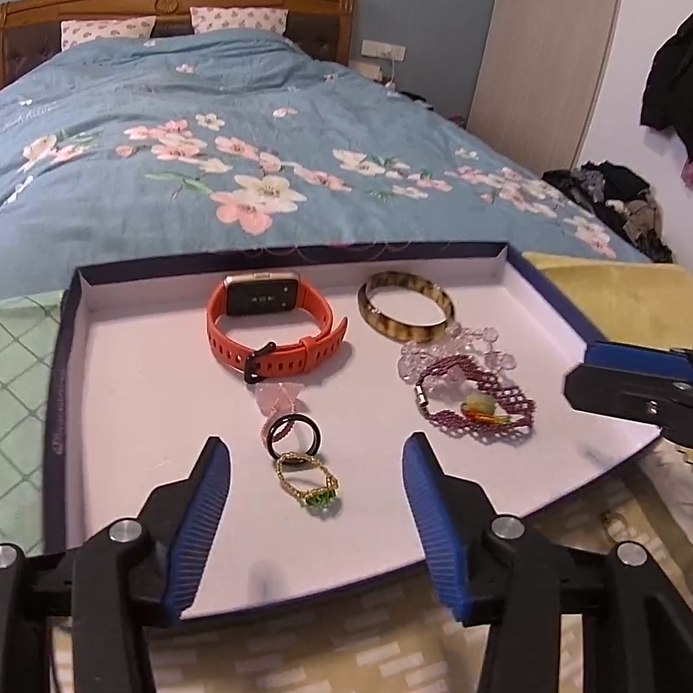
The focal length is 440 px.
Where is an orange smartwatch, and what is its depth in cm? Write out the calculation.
Location: (248, 294)
Endpoints: (220, 283), (315, 367)
Span in the image = sqrt((315 - 220)**2 + (367 - 283)**2) = 127 px
Real span ~ 6.7 cm
Distance from the camera = focal length * real span / span in the image = 440 * 6.7 / 127 = 23.2 cm
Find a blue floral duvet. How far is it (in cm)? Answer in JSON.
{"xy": [98, 129], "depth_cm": 61.9}
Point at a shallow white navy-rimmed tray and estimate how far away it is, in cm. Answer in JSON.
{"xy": [138, 387], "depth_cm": 19.7}
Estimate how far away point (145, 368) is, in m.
0.207
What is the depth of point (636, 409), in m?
0.127
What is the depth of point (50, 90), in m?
1.058
